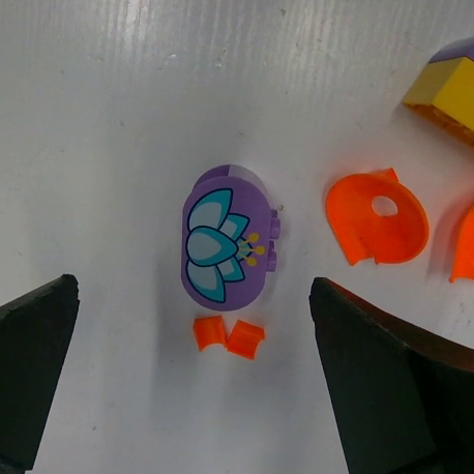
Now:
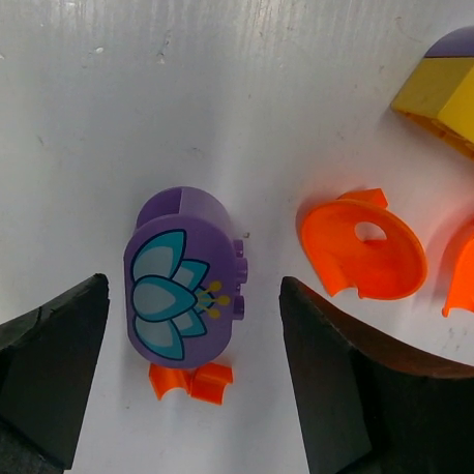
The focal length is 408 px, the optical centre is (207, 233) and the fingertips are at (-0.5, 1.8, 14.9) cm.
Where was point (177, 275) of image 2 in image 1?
[223, 226]
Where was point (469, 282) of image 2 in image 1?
[472, 252]
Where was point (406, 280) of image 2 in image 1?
[414, 246]
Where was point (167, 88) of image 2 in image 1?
[222, 85]
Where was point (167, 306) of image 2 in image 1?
[214, 253]
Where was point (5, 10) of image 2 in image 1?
[107, 26]
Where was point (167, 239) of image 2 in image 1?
[217, 196]
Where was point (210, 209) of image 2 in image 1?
[252, 178]
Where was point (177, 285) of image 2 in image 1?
[223, 235]
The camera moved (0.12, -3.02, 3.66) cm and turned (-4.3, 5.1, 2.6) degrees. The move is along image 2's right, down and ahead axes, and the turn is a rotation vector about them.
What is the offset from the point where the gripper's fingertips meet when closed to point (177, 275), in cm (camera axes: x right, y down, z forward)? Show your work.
Match in image 1: (223, 226)
Lens distortion: small
Corrected for the turn = (223, 226) rotated by (4.3, -5.1, -2.6) degrees = (186, 195)
Shift in y = 195 − 275 = -80 px
Pixels from centre = 195 − 233 = -38 px
Depth = (focal length × move down − pixels from centre × move ahead) / shift = (408 × (-3.02) − (-38) × 3.66) / (-80) = (-1232.16 − (-139.08)) / (-80) = -1093.08 / (-80) = 13.7 cm
Right of the camera = (x − centre x) × depth / focal length = (177 − 207) × 13.7 / 408 = -1.0 cm
Down from the camera = (y − centre y) × depth / focal length = (275 − 233) × 13.7 / 408 = 1.4 cm
Offset = (right, down, depth) − fingertips = (-1.0, 1.4, 13.7) − (-0.5, 1.8, 14.9) = (-0.5, -0.4, -1.2) cm
If I closed now, would that point be between the fingertips? maybe
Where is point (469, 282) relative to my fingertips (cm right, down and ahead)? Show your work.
Match in image 1: (472, 252)
Lens distortion: small
Corrected for the turn = (472, 252) rotated by (4.3, -5.1, -2.6) degrees = (423, 211)
Shift in y = 211 − 282 = -71 px
Pixels from centre = 211 − 233 = -22 px
Depth = (focal length × move down − pixels from centre × move ahead) / shift = (408 × (-3.02) − (-22) × 3.66) / (-71) = (-1232.16 − (-80.52)) / (-71) = -1151.64 / (-71) = 16.2 cm
Right of the camera = (x − centre x) × depth / focal length = (469 − 207) × 16.2 / 408 = 10.4 cm
Down from the camera = (y − centre y) × depth / focal length = (282 − 233) × 16.2 / 408 = 1.9 cm
Offset = (right, down, depth) − fingertips = (10.4, 1.9, 16.2) − (-0.5, 1.8, 14.9) = (10.9, 0.1, 1.3) cm
If I closed now, would that point be between the fingertips? no
